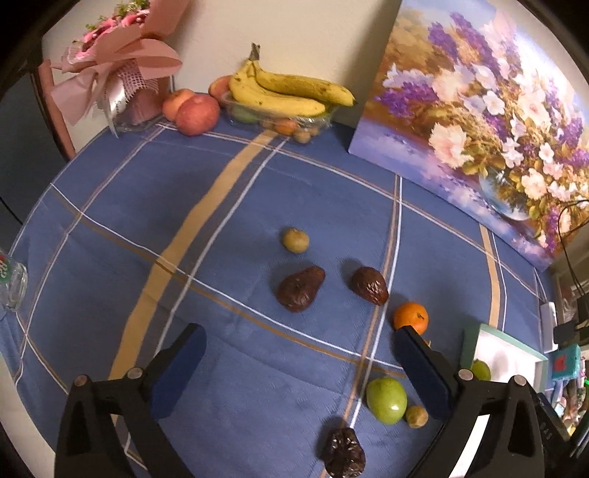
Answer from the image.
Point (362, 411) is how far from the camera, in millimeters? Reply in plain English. It's roughly 175 mm from the lens.
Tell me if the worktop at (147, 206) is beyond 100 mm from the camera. Yes.
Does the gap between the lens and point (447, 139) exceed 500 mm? No.
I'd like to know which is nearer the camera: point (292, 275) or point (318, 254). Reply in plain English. That's point (292, 275).
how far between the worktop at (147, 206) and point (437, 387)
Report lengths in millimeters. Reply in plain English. 320 mm
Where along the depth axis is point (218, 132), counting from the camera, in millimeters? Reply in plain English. 318 mm.
